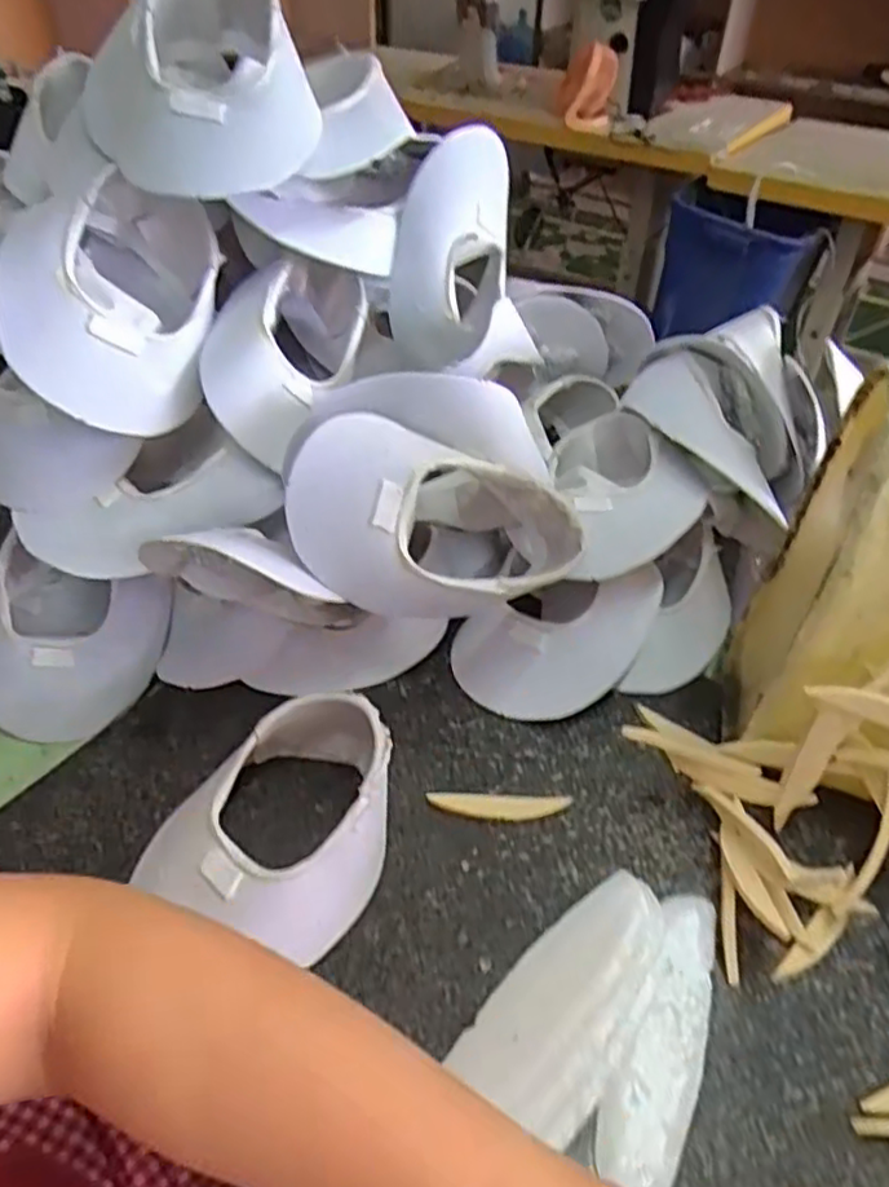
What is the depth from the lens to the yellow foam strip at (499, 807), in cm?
41.9
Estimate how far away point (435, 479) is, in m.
0.381
